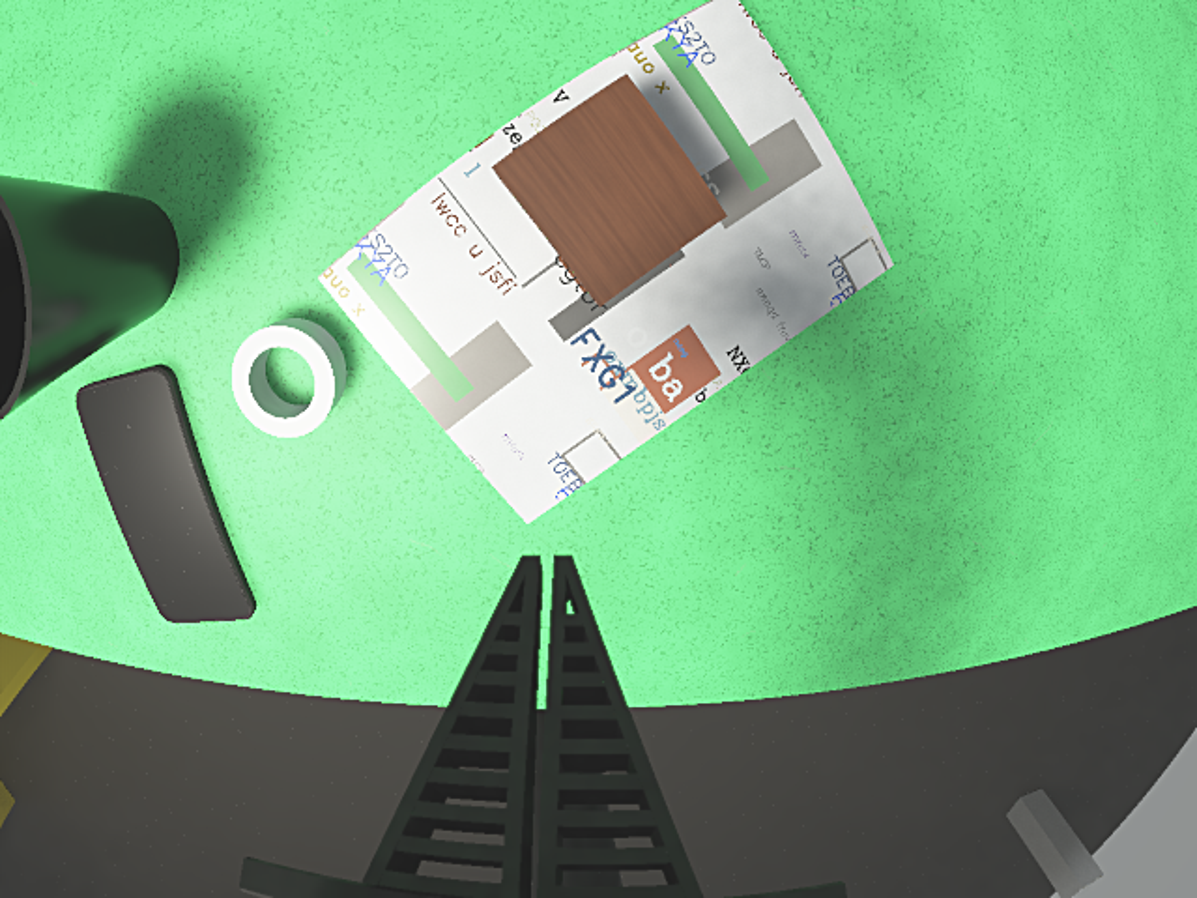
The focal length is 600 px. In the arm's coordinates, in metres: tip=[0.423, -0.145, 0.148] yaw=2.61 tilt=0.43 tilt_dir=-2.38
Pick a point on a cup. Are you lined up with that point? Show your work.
Cup: pixel (73, 277)
Spot straight below the gripper: (533, 370)
Error right in the image ≈ -0.154 m
Error up in the image ≈ 0.064 m
Image right, in the arm's axes = (cos(yaw), sin(yaw)) = (cos(2.61), sin(2.61)) = (-0.862, 0.507)
Image up, in the arm's axes = (-sin(yaw), cos(yaw)) = (-0.507, -0.862)
Move = error right * image right + error up * image up = -0.154 * (-0.862, 0.507) + 0.064 * (-0.507, -0.862) = (0.100, -0.133) m
New position = tip + move = (0.423, -0.145) + (0.100, -0.133) = (0.523, -0.278) m
Distance to move = sqrt(0.100^2 + (-0.133)^2) = 0.166 m
Lined up (within 0.02 m)? 0.166 >= 0.02, so no
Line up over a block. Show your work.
Block: pixel (610, 189)
Spot straight below the gripper: (533, 370)
Error right in the image ≈ 0.025 m
Error up in the image ≈ 0.070 m
Image right, in the arm's axes = (cos(yaw), sin(yaw)) = (cos(2.61), sin(2.61)) = (-0.862, 0.507)
Image up, in the arm's axes = (-sin(yaw), cos(yaw)) = (-0.507, -0.862)
Move = error right * image right + error up * image up = 0.025 * (-0.862, 0.507) + 0.070 * (-0.507, -0.862) = (-0.057, -0.048) m
New position = tip + move = (0.423, -0.145) + (-0.057, -0.048) = (0.366, -0.193) m
Distance to move = sqrt((-0.057)^2 + (-0.048)^2) = 0.075 m
Already lined up (within 0.02 m)? 0.075 >= 0.02, so no
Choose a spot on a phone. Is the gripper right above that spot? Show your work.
Phone: pixel (163, 496)
Spot straight below the gripper: (533, 370)
Error right in the image ≈ -0.197 m
Error up in the image ≈ -0.053 m
Image right, in the arm's axes = (cos(yaw), sin(yaw)) = (cos(2.61), sin(2.61)) = (-0.862, 0.507)
Image up, in the arm's axes = (-sin(yaw), cos(yaw)) = (-0.507, -0.862)
Move = error right * image right + error up * image up = -0.197 * (-0.862, 0.507) + (-0.053) * (-0.507, -0.862) = (0.197, -0.054) m
New position = tip + move = (0.423, -0.145) + (0.197, -0.054) = (0.620, -0.199) m
Distance to move = sqrt(0.197^2 + (-0.054)^2) = 0.204 m
Lined up (within 0.02 m)? 0.204 >= 0.02, so no
